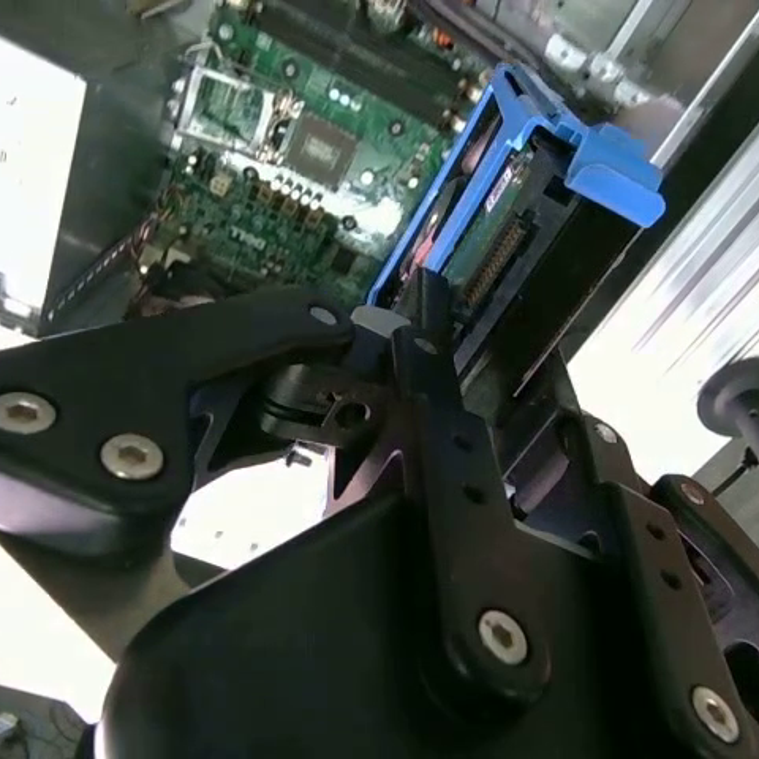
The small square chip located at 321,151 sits 16.6 in from the camera.
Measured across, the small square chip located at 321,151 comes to 1.6 in.
